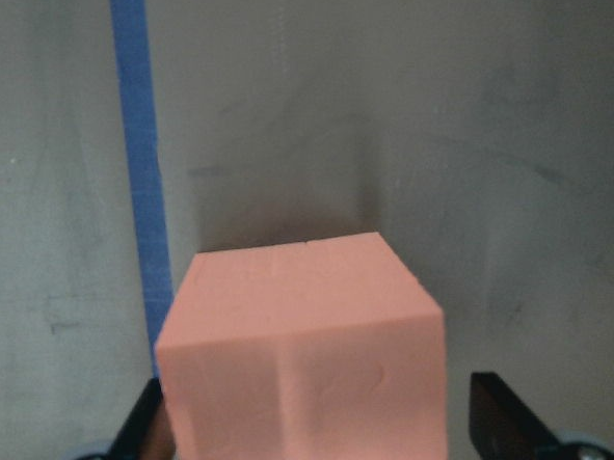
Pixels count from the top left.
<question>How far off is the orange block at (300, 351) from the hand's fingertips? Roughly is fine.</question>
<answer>About 3 inches.</answer>
